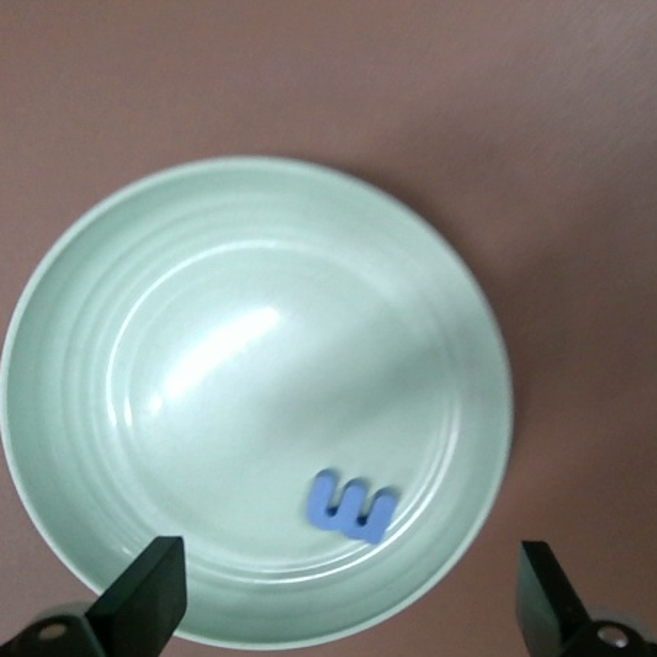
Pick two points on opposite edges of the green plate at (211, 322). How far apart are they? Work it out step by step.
Real size ≈ 19.8 cm
Opposite edges: (31, 279), (481, 524)
Size in the image = √((481 - 31)² + (524 - 279)²) = 512 px
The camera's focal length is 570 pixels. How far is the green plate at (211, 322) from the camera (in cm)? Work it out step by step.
Distance from the camera = focal length · real size / size in the image = 570 · 19.8 / 512 = 22.0 cm
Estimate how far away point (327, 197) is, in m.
0.213
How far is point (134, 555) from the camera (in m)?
0.242
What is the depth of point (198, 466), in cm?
24.6
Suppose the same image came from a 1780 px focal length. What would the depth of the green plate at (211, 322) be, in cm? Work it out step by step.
Distance from the camera = focal length · real size / size in the image = 1780 · 19.8 / 512 = 68.8 cm
